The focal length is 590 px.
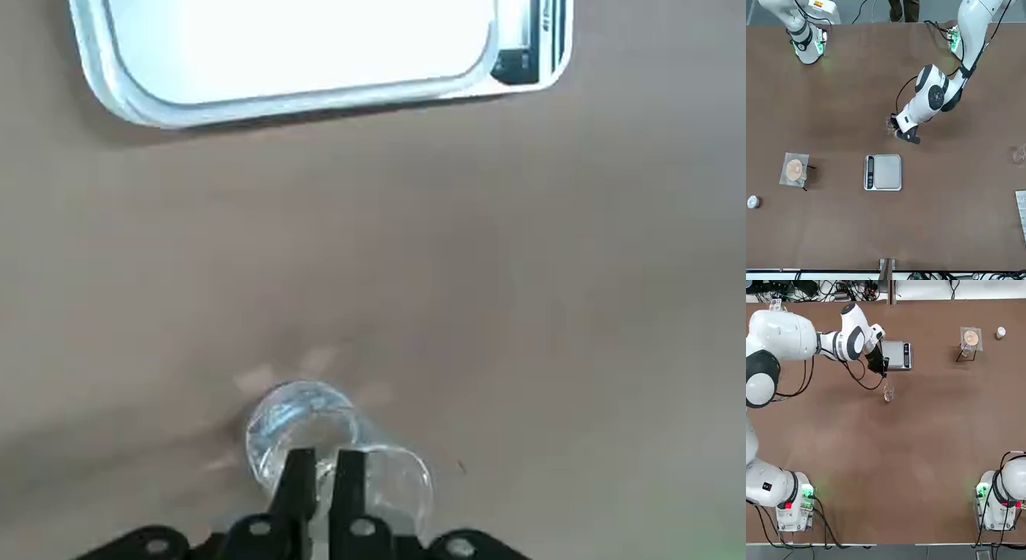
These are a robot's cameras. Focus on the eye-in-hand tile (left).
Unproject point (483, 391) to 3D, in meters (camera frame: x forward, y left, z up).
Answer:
(0.316, -0.059, -0.060)

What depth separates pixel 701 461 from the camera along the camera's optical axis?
417 mm

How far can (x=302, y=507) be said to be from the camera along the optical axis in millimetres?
123

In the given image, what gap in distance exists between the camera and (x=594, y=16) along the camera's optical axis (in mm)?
294

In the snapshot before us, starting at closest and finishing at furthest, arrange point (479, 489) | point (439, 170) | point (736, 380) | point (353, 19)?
point (353, 19)
point (439, 170)
point (479, 489)
point (736, 380)

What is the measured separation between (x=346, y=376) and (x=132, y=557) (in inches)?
7.20

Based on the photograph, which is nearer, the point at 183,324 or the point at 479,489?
the point at 183,324

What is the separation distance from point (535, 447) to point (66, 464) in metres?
0.248

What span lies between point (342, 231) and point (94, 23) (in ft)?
0.410

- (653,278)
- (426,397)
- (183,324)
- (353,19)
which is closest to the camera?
(353,19)

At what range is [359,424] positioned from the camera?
261 mm

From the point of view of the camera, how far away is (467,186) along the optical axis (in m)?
0.284

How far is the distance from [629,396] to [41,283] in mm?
330

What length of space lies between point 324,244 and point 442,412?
0.372ft

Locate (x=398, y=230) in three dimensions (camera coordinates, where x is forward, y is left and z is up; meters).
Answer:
(0.273, -0.012, 0.023)

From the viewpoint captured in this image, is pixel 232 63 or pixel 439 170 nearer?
pixel 232 63

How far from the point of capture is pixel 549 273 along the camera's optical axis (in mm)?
317

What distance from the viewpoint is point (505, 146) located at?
28.8 cm

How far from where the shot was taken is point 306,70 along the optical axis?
203 millimetres

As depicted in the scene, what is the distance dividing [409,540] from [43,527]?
19.1 centimetres

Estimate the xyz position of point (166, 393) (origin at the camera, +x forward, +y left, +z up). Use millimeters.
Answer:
(243, 87, -48)

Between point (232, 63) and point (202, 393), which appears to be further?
point (202, 393)

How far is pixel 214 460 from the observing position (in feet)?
0.847
